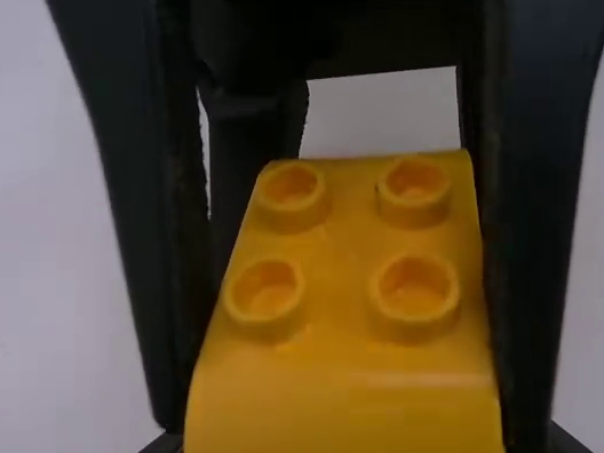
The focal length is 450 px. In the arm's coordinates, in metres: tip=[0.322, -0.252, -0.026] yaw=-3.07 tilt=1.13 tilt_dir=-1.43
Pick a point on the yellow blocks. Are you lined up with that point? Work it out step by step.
Yellow blocks: pixel (349, 364)
Going straight down, the gripper lands at: (361, 427)
Gap right in the picture ≈ 0.006 m (measured in the arm's xy plane; from this camera angle, the point appears left of the landing spot)
Gap up in the picture ≈ -0.010 m (measured in the arm's xy plane; from this camera angle, the point appears above the landing spot)
Picture right, in the arm's axes = (cos(yaw), sin(yaw)) = (cos(-3.07), sin(-3.07)) = (-0.997, -0.072)
Picture up, in the arm's axes = (-sin(yaw), cos(yaw)) = (0.072, -0.997)
Move = gap right · picture right + gap up · picture up = 0.006 · (-0.997, -0.072) + (-0.010) · (0.072, -0.997) = (-0.007, 0.010) m
New position = tip + move = (0.322, -0.252) + (-0.007, 0.010) = (0.315, -0.242) m
Distance to move = √((-0.007)² + 0.010²) = 0.012 m
Lined up (within 0.02 m)? 0.012 < 0.02, so yes
